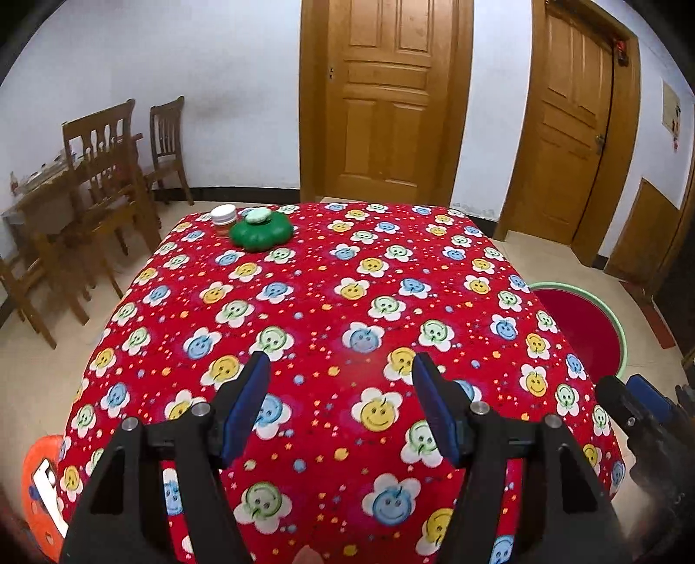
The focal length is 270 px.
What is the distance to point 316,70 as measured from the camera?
3.979ft

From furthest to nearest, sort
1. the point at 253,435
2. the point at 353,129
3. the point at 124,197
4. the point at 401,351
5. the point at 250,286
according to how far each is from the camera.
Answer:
1. the point at 353,129
2. the point at 124,197
3. the point at 250,286
4. the point at 401,351
5. the point at 253,435

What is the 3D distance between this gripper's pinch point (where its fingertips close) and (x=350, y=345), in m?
0.108

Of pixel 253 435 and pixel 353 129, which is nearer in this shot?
pixel 253 435

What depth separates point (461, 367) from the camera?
0.218 m

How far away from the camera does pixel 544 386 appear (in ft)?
0.634

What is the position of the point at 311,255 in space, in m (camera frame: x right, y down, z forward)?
(-0.043, -0.041, 0.346)

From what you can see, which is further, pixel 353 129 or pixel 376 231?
pixel 353 129

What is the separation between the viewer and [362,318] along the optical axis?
0.263m

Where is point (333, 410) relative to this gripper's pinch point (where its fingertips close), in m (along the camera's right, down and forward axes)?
(-0.008, 0.059, 0.057)

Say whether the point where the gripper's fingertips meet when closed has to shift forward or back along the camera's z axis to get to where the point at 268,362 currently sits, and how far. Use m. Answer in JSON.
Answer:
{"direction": "back", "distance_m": 0.019}

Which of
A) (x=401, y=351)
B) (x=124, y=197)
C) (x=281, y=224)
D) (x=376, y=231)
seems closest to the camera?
(x=401, y=351)

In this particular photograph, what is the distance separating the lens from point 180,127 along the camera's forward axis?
1486 millimetres

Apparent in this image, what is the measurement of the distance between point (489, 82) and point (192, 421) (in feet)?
5.579

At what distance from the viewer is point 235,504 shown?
0.409ft

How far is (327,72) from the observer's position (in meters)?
1.314

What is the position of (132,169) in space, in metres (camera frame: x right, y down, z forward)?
(-1.028, -0.571, 0.899)

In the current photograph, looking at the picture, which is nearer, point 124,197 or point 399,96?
point 124,197

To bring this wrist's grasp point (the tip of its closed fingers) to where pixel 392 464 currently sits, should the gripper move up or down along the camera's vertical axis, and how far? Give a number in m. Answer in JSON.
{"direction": "down", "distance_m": 0.088}

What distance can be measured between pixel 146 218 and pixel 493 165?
2.012 meters

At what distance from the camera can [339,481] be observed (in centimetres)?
14.5

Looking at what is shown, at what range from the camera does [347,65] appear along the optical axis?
4.156 ft

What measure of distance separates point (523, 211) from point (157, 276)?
2124mm

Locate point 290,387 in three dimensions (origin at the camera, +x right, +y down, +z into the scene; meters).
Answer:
(-0.043, 0.081, 0.203)

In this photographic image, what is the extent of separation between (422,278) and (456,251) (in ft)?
0.321

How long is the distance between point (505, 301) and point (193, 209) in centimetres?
211.9

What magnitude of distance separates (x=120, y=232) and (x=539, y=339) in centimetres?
196.0
